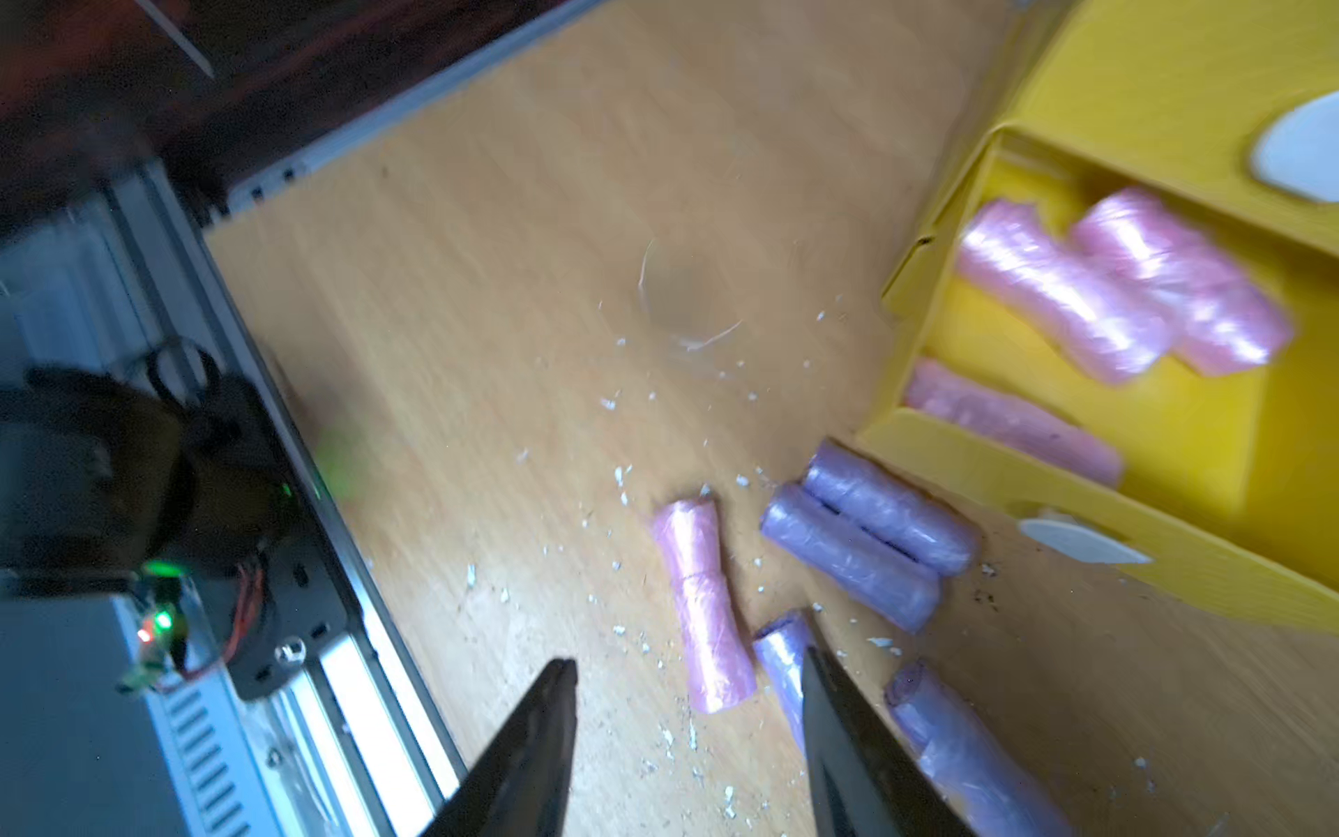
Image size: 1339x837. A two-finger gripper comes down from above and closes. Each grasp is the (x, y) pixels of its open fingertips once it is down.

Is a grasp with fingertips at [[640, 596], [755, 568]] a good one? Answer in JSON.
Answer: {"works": true}

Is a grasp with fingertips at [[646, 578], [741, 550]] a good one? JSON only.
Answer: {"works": true}

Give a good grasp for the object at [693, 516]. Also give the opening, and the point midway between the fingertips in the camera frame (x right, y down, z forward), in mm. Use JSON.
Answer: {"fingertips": [[658, 607], [742, 585]], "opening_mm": 53, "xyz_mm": [14, 103, 286]}

